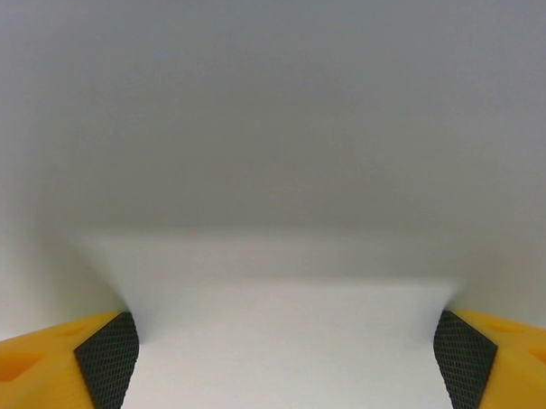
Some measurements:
- Determine the lateral and vertical displacement of the end effector required to align it with the paper at 283,201 in the end effector's frame. I need it in centimetres. Tell me briefly.
- Roughly 0.1 cm to the left and 4.0 cm up.
- The paper at 283,201 — depth? I need it in centimetres. Tell me briefly.
- About 7.1 cm from the camera.
